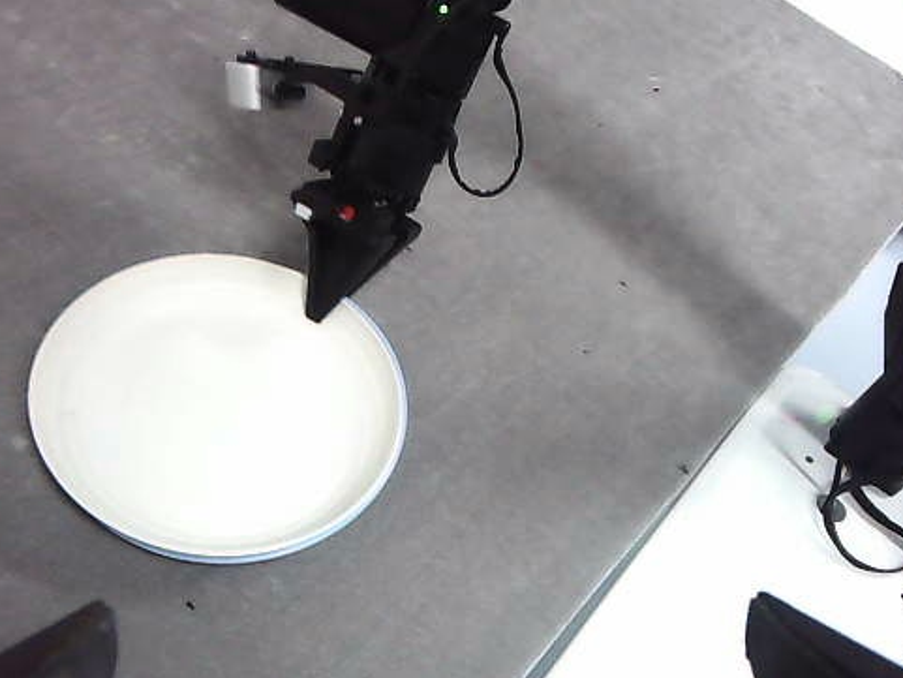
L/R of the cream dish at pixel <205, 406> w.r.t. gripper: Left
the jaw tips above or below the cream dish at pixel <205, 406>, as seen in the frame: Below
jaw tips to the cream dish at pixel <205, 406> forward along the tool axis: 37.7 centimetres
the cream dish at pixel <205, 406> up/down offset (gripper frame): Down 10.3 centimetres
